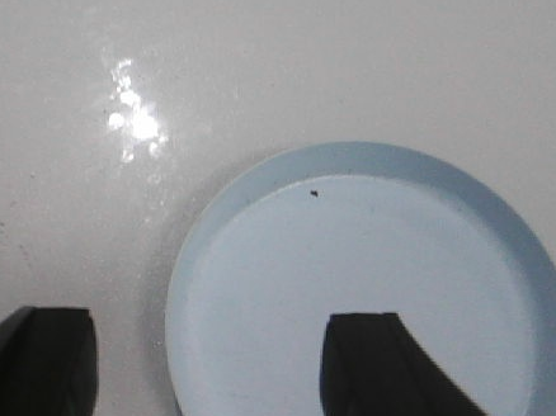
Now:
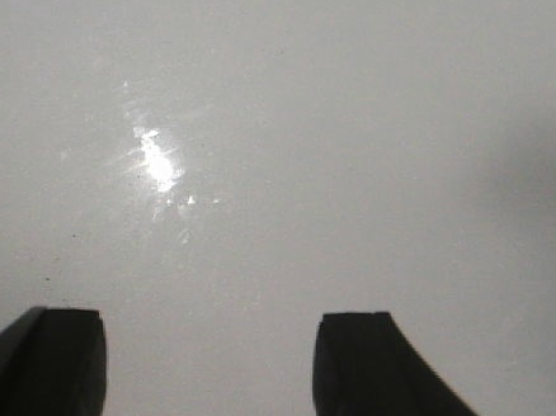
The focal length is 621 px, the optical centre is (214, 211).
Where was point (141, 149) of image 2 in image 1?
[115, 88]
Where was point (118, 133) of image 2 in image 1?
[92, 78]
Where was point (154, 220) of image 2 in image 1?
[130, 164]
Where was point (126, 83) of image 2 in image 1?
[98, 18]
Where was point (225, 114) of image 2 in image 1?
[207, 50]
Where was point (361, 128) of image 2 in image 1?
[356, 62]
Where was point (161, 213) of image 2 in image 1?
[138, 157]
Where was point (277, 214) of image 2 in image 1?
[265, 156]
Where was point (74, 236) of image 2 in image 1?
[42, 183]
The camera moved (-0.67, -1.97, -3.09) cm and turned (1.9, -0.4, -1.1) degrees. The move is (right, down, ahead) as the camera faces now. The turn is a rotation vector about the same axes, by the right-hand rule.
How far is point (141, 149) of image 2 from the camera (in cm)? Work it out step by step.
Match in image 1: (115, 88)
Lens distortion: small
Corrected for the turn = (115, 88) rotated by (-1.9, 0.4, 1.1) degrees = (122, 108)
Disparity in y = 108 - 149 = -41 px
Pixels from centre = 108 - 211 = -103 px
Depth = (focal length · move down - pixels from centre · move ahead) / disparity = (621 · (-1.97) - (-103) · (-3.09)) / (-41) = (-1223.37 - 318.27) / (-41) = -1541.64 / (-41) = 37.6 cm
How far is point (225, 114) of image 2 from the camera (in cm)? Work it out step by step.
Match in image 1: (207, 50)
Lens distortion: small
Corrected for the turn = (207, 50) rotated by (-1.9, 0.4, 1.1) degrees = (214, 72)
Disparity in y = 72 - 114 = -42 px
Pixels from centre = 72 - 211 = -139 px
Depth = (focal length · move down - pixels from centre · move ahead) / disparity = (621 · (-1.97) - (-139) · (-3.09)) / (-42) = (-1223.37 - 429.51) / (-42) = -1652.88 / (-42) = 39.4 cm
